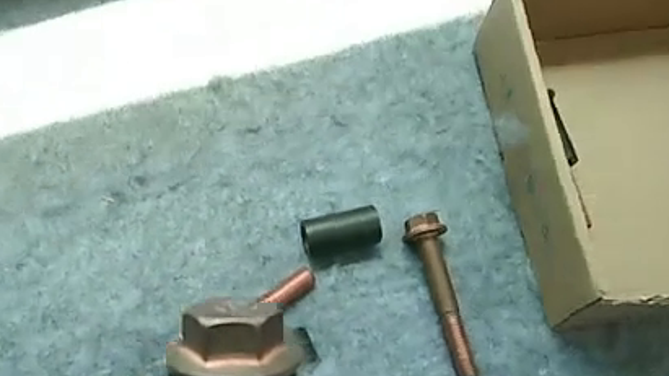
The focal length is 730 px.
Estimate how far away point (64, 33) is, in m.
0.384
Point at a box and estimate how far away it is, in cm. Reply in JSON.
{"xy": [632, 77], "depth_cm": 36.8}
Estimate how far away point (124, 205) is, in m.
0.350
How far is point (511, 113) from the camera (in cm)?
34.3
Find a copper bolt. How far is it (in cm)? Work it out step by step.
Position in the image: (425, 227)
Edge pixels: (421, 213), (454, 369)
Span in pixels = sqrt((454 - 421)^2 + (369 - 213)^2) = 159 px
Actual span ≈ 7.1 cm
Depth = focal length * actual span / span in pixels = 730 * 7.1 / 159 = 32.6 cm
